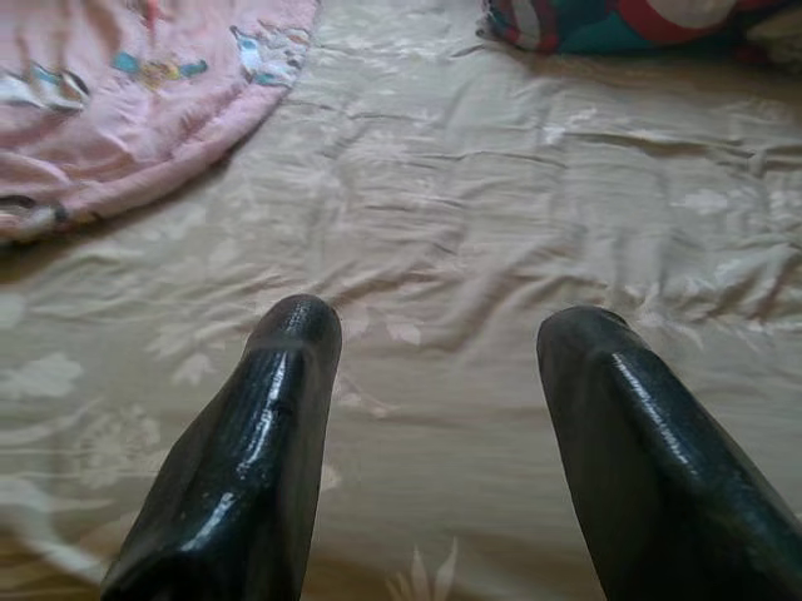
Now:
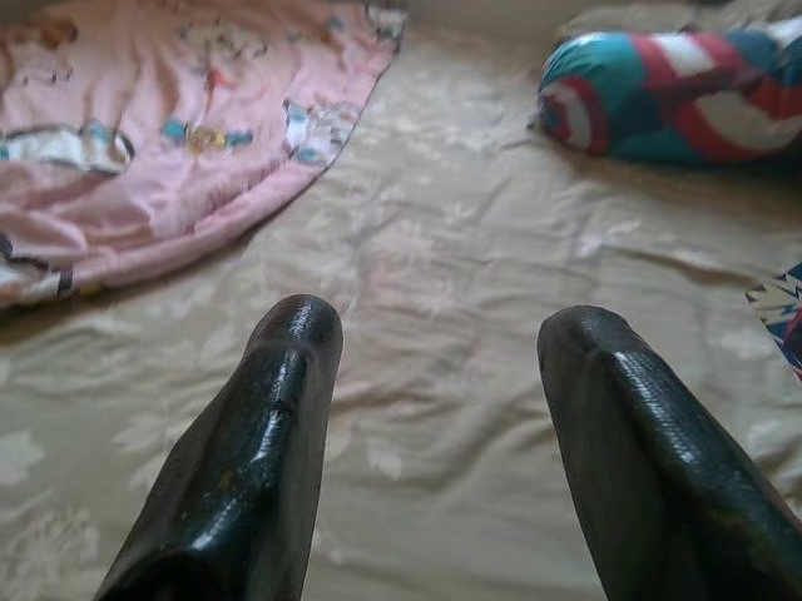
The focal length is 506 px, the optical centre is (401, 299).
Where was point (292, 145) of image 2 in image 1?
[250, 70]
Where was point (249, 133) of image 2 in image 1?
[203, 62]
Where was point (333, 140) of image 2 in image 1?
[290, 62]
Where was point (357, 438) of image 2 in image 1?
[376, 317]
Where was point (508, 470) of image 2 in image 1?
[515, 326]
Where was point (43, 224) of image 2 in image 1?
[18, 163]
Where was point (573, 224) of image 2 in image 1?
[535, 117]
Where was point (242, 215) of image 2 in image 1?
[218, 138]
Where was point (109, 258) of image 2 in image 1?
[96, 189]
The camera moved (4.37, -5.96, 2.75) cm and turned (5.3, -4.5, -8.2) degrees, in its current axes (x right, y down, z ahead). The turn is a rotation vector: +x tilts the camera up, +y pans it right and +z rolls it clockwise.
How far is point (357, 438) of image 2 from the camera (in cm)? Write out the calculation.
Match in image 1: (376, 317)
Lens distortion: small
With the camera's turn undone = (376, 317) rotated by (-5.3, 4.5, 8.2) degrees = (410, 363)
Parallax in y = 363 - 438 = -75 px
Pixels from centre = 363 - 299 = 64 px
Depth = (focal length × move down - pixels from centre × move ahead) / parallax = (506 × (-5.96) - 64 × 2.75) / (-75) = (-3015.76 - 176) / (-75) = -3191.76 / (-75) = 42.6 cm
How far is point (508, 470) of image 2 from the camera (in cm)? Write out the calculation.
Match in image 1: (515, 326)
Lens distortion: small
With the camera's turn undone = (515, 326) rotated by (-5.3, 4.5, 8.2) degrees = (550, 394)
Parallax in y = 394 - 470 = -76 px
Pixels from centre = 394 - 299 = 95 px
Depth = (focal length × move down - pixels from centre × move ahead) / parallax = (506 × (-5.96) - 95 × 2.75) / (-76) = (-3015.76 - 261.25) / (-76) = -3277.01 / (-76) = 43.1 cm
